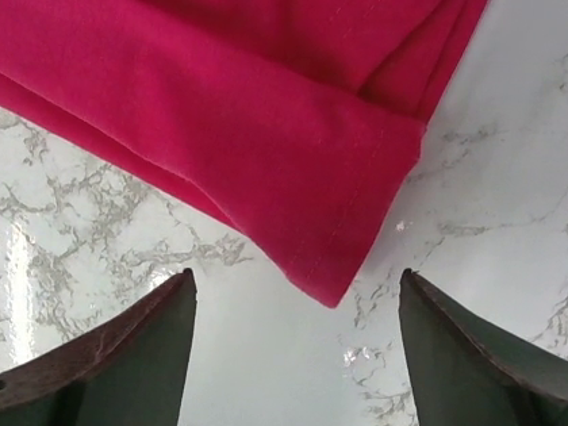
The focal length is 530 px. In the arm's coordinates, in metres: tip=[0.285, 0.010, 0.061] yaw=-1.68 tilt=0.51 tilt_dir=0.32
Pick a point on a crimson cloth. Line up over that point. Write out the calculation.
Crimson cloth: at (253, 48)
Where the gripper would land: (315, 247)
Gap right in the image ≈ -0.023 m
Gap up in the image ≈ 0.061 m
Image right, in the arm's axes = (cos(yaw), sin(yaw)) = (cos(-1.68), sin(-1.68)) = (-0.109, -0.994)
Image up, in the arm's axes = (-sin(yaw), cos(yaw)) = (0.994, -0.109)
Move = gap right × image right + gap up × image up = -0.023 × (-0.109, -0.994) + 0.061 × (0.994, -0.109) = (0.063, 0.016) m
New position = tip + move = (0.285, 0.010) + (0.063, 0.016) = (0.348, 0.026) m
Distance to move = √(0.063² + 0.016²) = 0.065 m
Lined up to begin with (within 0.02 m)? 0.065 ≥ 0.02, so no
